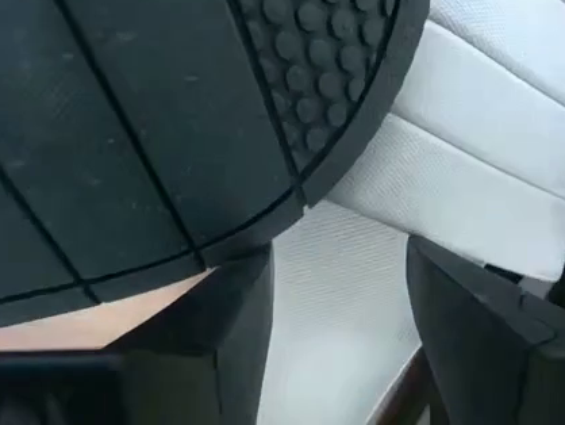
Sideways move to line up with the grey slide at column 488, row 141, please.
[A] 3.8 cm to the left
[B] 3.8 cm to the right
[B] 3.8 cm to the right

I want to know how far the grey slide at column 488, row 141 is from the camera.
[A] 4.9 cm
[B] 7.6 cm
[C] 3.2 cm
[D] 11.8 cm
[D] 11.8 cm

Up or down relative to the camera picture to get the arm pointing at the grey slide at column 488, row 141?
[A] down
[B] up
[B] up

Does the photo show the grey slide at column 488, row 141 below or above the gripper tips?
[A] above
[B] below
[A] above

